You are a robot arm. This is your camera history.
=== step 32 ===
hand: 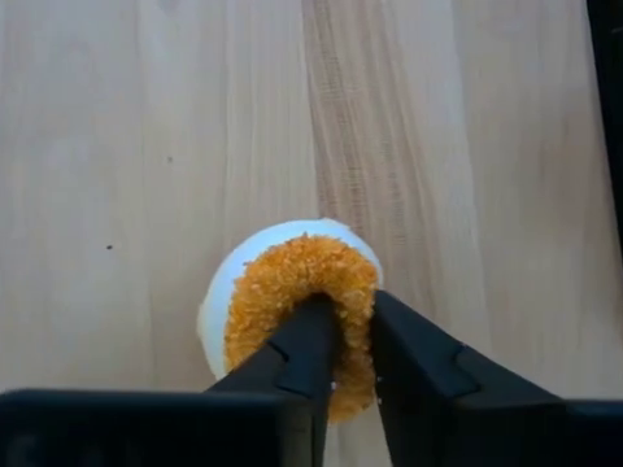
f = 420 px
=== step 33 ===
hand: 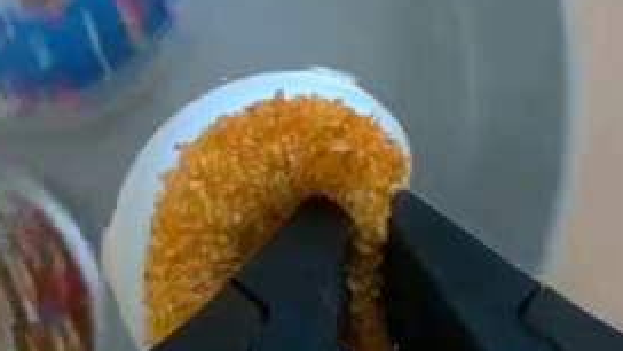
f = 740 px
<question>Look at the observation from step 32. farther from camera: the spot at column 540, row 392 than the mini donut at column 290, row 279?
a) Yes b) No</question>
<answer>b</answer>
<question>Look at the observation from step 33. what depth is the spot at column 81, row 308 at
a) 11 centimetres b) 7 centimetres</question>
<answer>a</answer>
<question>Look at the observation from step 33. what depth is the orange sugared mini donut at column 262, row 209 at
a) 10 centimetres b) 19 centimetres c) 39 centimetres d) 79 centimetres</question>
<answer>a</answer>
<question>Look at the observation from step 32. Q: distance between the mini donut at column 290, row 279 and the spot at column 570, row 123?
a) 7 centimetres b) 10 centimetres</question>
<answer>b</answer>
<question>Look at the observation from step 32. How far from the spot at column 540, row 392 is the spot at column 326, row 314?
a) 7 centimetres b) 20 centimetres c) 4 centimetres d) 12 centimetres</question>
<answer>c</answer>
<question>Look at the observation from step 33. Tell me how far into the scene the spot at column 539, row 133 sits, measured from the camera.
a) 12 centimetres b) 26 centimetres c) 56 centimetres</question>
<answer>a</answer>
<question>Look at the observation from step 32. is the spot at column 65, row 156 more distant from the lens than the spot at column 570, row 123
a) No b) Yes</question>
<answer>a</answer>
